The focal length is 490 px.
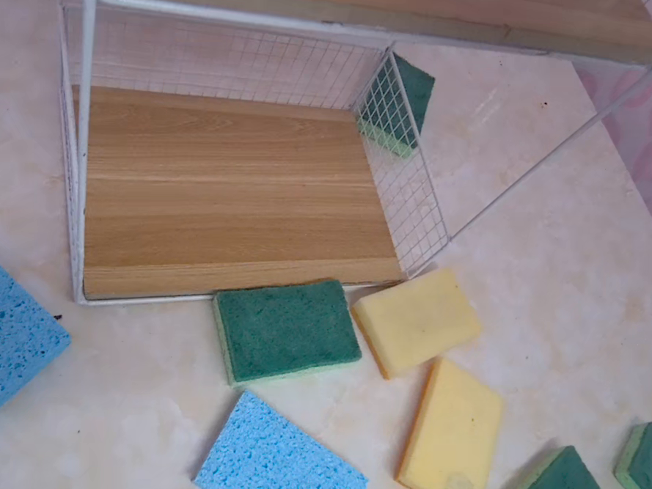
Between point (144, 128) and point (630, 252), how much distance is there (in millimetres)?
603

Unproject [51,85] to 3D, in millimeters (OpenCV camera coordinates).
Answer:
(-244, -131, 427)

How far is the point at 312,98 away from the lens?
0.549 meters

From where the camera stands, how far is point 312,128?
0.525 metres

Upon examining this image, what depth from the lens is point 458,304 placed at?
1.610 ft

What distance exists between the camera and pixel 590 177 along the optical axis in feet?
2.385

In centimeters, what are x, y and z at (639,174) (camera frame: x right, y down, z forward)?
(44.4, -8.6, 81.1)

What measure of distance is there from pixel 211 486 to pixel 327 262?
0.692 feet

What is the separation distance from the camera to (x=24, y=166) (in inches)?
14.99

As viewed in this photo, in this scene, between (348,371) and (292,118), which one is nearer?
(348,371)

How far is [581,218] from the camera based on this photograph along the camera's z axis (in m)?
0.676

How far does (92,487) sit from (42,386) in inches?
2.95

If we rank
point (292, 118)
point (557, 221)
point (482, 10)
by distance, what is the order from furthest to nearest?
point (557, 221)
point (292, 118)
point (482, 10)

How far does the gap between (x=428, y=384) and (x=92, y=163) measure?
339 millimetres

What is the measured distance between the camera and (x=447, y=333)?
46.9cm

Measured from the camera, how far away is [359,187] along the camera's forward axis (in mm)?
516

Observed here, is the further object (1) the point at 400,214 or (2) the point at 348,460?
(1) the point at 400,214

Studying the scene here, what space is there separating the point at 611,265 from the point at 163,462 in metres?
0.575

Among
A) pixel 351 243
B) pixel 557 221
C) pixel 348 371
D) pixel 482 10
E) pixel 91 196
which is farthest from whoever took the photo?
pixel 557 221

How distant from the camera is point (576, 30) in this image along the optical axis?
276 millimetres

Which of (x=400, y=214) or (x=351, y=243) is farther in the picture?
(x=400, y=214)

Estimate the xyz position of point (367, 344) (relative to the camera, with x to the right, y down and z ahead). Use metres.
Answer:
(0.035, 0.086, 0.449)

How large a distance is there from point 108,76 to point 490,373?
44.0cm
